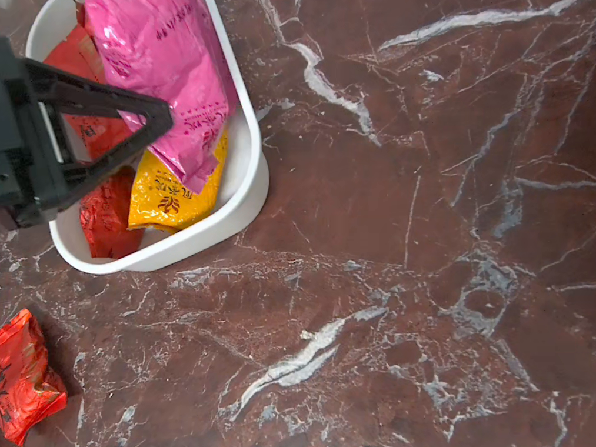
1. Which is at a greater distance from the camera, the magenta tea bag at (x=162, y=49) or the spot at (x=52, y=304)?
spot at (x=52, y=304)
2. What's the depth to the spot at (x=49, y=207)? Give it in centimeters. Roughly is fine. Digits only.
18
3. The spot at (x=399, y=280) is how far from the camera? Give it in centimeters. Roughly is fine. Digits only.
27
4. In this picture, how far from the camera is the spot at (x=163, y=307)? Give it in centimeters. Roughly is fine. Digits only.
30
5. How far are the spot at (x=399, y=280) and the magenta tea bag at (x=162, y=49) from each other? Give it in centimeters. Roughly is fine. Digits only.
21
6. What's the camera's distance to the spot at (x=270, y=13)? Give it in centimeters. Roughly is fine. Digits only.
35
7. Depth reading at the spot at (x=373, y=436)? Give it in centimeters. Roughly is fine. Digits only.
25
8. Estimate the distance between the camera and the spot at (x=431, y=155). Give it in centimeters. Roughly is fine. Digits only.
29
